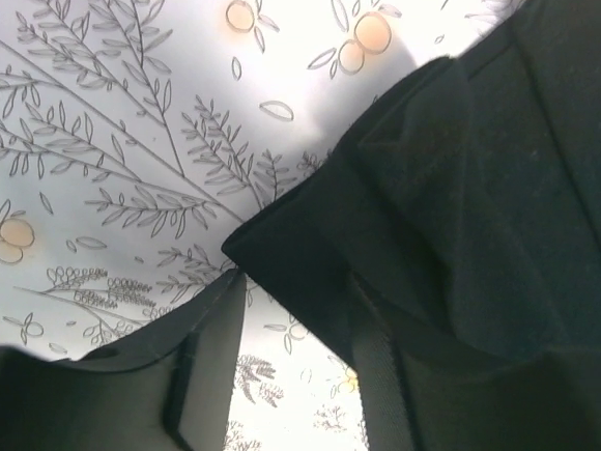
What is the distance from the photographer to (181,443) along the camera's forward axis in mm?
71

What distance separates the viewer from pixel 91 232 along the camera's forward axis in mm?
133

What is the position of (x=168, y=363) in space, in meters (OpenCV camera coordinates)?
(-0.023, 0.024, 0.070)

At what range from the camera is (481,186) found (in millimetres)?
158

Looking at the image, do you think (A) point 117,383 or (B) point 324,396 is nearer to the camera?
(A) point 117,383

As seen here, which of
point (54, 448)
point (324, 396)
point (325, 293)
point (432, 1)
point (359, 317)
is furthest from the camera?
point (324, 396)

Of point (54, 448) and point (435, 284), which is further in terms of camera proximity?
point (435, 284)

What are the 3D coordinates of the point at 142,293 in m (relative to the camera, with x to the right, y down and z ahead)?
(-0.057, 0.025, 0.145)

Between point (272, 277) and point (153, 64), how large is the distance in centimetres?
8.0

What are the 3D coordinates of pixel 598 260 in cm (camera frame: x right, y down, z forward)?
(14.0, 1.7, 19.0)

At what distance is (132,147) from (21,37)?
40 mm

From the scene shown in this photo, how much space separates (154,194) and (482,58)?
121mm

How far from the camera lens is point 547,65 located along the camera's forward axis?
0.15 meters

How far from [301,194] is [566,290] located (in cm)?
14.0

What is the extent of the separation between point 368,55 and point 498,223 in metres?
0.09

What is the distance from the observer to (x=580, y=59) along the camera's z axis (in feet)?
0.49

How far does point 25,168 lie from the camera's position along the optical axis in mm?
121

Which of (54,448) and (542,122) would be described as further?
(542,122)

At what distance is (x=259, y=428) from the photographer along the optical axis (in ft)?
0.59

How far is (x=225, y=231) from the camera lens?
0.14 meters

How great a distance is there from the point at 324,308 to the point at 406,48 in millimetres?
97

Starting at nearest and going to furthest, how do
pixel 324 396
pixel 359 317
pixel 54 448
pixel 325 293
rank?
1. pixel 54 448
2. pixel 359 317
3. pixel 325 293
4. pixel 324 396

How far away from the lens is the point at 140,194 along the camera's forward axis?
0.13m
